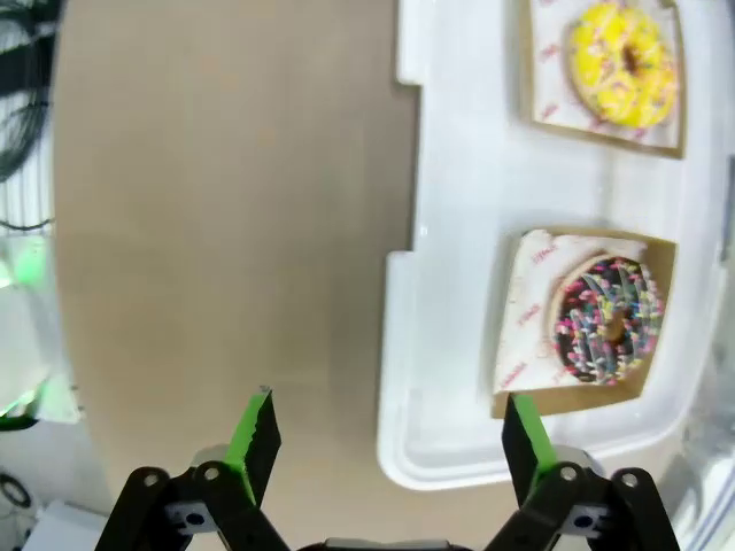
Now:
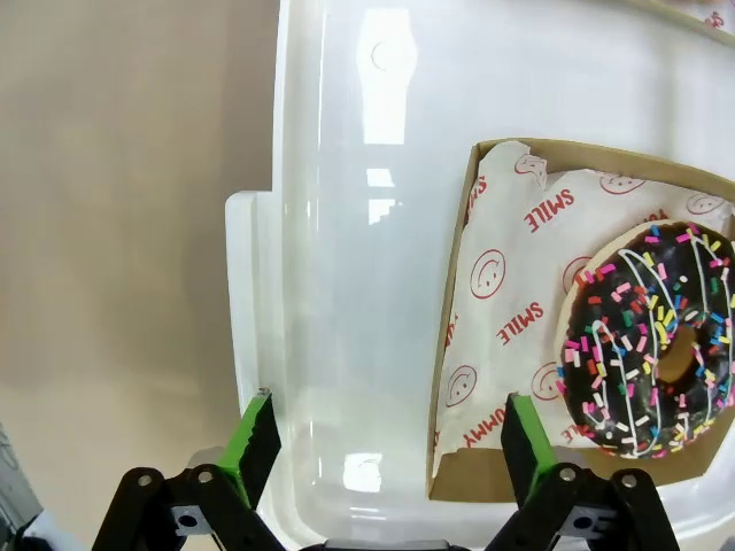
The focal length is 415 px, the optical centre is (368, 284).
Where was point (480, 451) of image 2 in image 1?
[509, 392]
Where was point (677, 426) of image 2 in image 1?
[618, 363]
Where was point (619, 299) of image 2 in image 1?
[582, 298]
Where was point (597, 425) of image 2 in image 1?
[576, 364]
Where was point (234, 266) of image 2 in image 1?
[394, 293]
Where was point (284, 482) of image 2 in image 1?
[400, 427]
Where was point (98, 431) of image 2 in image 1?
[227, 425]
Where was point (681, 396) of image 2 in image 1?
[619, 346]
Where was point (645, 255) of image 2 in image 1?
[594, 275]
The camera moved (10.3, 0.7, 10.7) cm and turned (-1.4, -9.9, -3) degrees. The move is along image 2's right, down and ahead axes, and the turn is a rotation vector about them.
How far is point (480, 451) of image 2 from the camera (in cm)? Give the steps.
Same point in image 1: (509, 392)
Lens distortion: too large to triangulate
Estimated depth ≈ 17.1 cm
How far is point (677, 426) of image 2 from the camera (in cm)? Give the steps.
Same point in image 1: (618, 363)
Lens distortion: too large to triangulate
Estimated depth ≈ 12.2 cm
